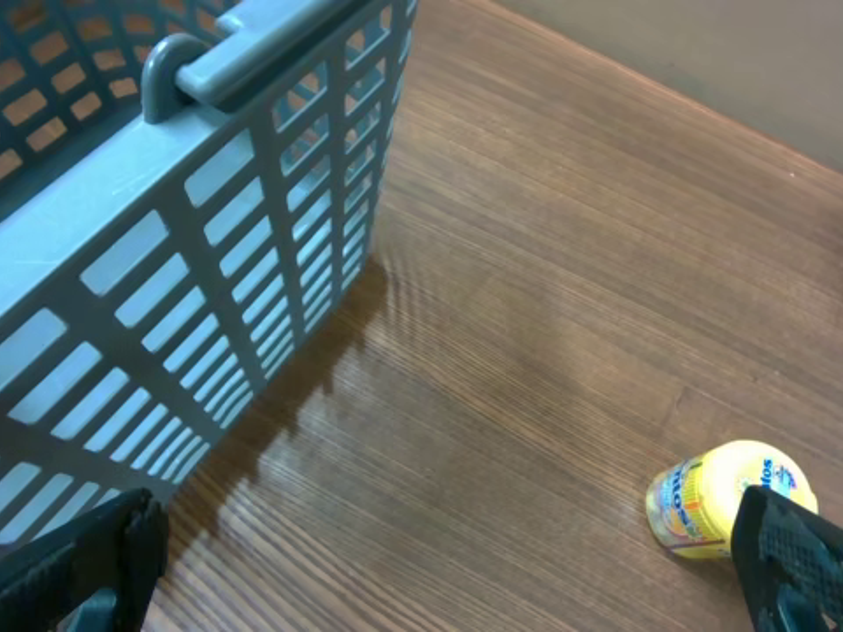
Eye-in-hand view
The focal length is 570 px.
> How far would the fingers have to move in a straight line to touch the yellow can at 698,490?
Roughly 10.0 in.
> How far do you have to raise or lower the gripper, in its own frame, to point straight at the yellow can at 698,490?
It's 5.7 in down in the gripper's frame.
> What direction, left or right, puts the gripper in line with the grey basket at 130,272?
For the grey basket at 130,272, it's left.
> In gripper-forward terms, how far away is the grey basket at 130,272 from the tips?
The grey basket at 130,272: 3.0 in.
